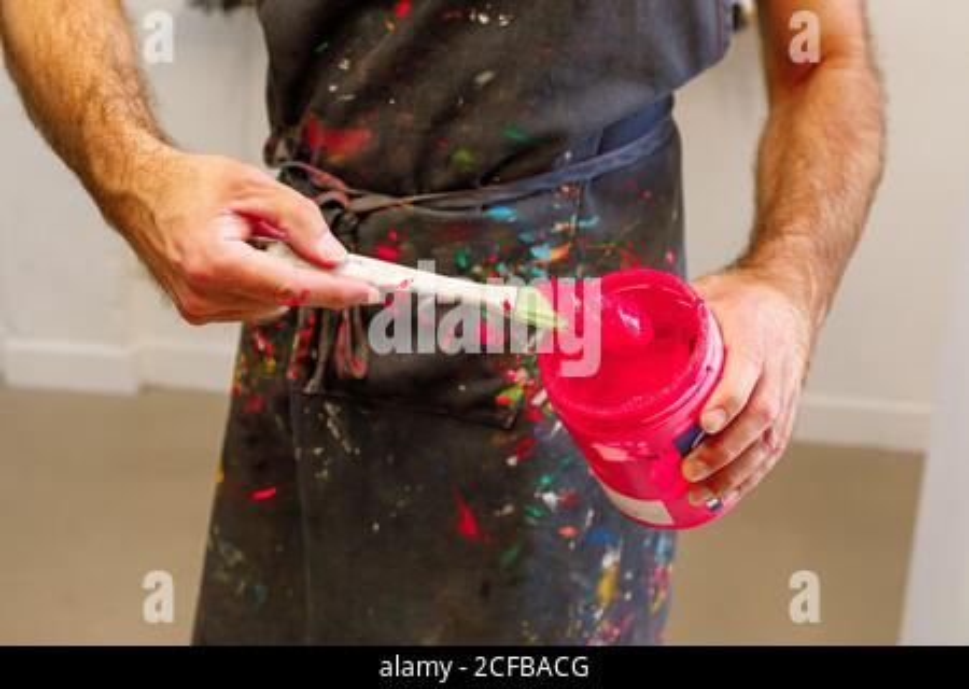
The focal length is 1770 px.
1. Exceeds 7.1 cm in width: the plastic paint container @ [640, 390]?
yes
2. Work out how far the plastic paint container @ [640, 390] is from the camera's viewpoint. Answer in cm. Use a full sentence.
From the viewpoint of this photo, the plastic paint container @ [640, 390] is 108.8 cm away.
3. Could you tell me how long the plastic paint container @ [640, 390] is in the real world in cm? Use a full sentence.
At its longest, the plastic paint container @ [640, 390] measures roughly 15.4 cm.
